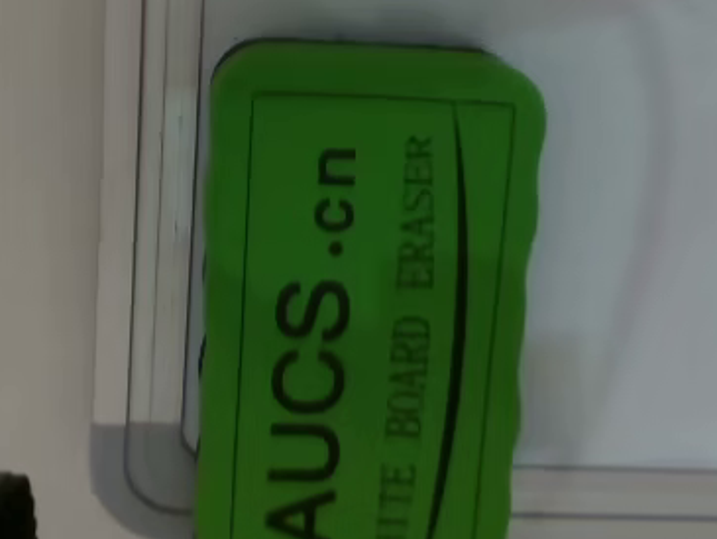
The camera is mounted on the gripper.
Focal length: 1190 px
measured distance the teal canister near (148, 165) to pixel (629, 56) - Not found
pixel (354, 256) depth estimate - 8 in
eraser in view - True
real distance pixel (185, 179) to pixel (22, 355) - 2 in
